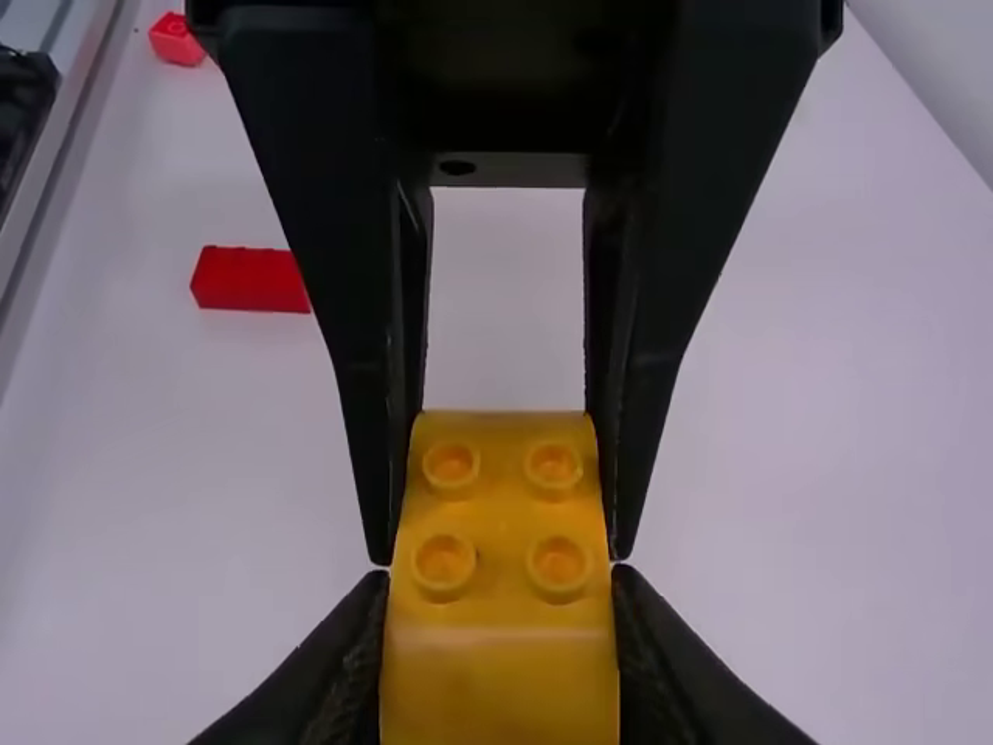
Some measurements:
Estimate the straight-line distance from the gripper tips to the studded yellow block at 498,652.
15mm

